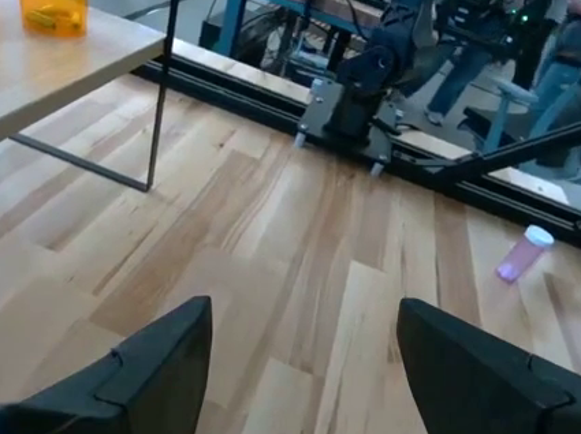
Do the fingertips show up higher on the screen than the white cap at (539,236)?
no
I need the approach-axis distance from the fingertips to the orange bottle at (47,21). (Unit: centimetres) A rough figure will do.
22 cm
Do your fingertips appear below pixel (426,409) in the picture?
no
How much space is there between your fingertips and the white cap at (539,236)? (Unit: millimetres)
421 mm
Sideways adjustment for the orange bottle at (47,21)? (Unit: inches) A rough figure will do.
6 in to the left
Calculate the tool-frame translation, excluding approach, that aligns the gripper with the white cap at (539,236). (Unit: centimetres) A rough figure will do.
26 cm to the right, 9 cm down
